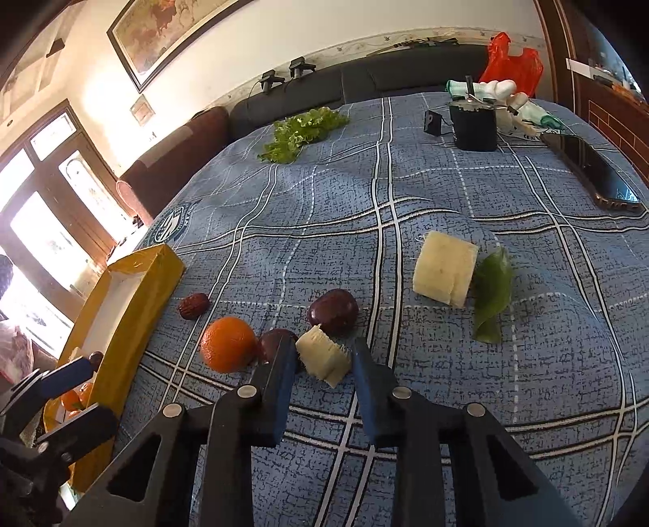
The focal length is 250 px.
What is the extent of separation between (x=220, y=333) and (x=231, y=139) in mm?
1702

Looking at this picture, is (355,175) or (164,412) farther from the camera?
(355,175)

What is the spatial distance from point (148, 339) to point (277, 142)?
0.387 metres

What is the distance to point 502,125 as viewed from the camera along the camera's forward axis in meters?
0.193

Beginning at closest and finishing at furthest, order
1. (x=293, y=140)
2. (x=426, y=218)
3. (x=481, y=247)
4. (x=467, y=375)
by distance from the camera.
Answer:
1. (x=467, y=375)
2. (x=481, y=247)
3. (x=426, y=218)
4. (x=293, y=140)

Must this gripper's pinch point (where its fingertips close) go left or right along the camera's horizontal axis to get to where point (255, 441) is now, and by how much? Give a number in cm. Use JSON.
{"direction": "left", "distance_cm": 2.1}

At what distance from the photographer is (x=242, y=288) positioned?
202 mm

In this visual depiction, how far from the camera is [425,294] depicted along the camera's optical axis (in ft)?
0.424

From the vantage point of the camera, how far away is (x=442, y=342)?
0.118m

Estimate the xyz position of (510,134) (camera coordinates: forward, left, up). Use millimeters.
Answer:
(209, -246, 188)

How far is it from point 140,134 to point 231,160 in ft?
7.966

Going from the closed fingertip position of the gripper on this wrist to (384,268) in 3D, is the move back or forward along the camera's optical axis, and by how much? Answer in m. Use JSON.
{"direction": "forward", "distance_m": 0.034}

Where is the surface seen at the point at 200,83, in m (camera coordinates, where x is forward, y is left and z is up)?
(1.283, 0.916, 1.500)

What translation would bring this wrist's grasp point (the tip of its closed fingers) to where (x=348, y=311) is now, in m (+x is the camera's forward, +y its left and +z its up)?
(0.008, -0.014, 0.019)

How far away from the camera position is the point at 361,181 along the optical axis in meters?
0.203

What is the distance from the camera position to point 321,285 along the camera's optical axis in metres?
0.173

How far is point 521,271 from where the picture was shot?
10.4 centimetres

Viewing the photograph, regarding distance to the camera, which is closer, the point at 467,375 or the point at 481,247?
the point at 467,375

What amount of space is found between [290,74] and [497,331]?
5.440ft

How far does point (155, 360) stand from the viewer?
191mm

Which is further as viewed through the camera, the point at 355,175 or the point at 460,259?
the point at 355,175

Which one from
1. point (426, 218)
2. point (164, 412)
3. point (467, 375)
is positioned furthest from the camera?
point (426, 218)

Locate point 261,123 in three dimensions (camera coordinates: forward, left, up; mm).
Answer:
(1276, 366, 959)

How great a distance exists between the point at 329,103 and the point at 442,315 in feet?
4.505

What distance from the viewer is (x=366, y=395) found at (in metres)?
0.081

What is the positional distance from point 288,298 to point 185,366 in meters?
0.104

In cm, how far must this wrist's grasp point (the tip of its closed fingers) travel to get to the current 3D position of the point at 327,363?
1.9
